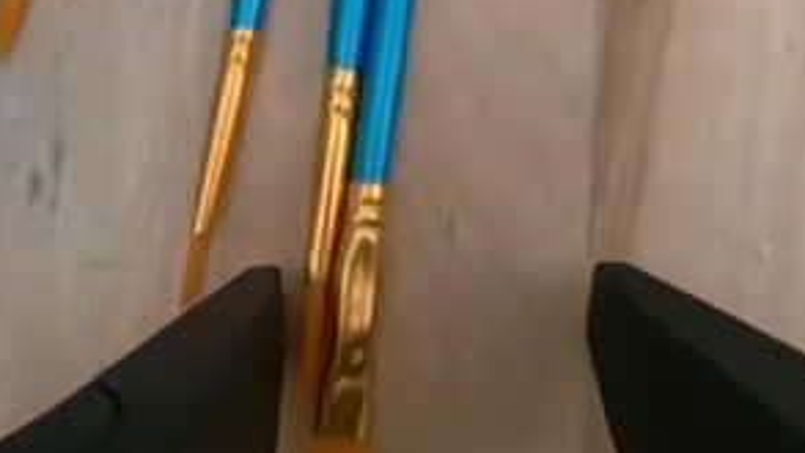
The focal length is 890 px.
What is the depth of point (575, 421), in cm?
11.0
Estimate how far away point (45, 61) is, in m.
0.12
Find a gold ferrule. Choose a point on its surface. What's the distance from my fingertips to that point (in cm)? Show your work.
Where the fingertips would meet: pixel (430, 294), depth: about 11.0 cm
Gold ferrule: pixel (344, 421), depth: about 10.8 cm
Forward = object depth - fingertip depth = 10.8 - 11.0 = -0.2 cm
Right of the fingertips: about -1.0 cm
Down from the fingertips: about 1.5 cm
Distance = sqrt(forward^2 + right^2 + down^2) = sqrt((-0.2)^2 + (-1.0)^2 + 1.5^2) = 1.8 cm
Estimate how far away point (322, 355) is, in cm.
11.0
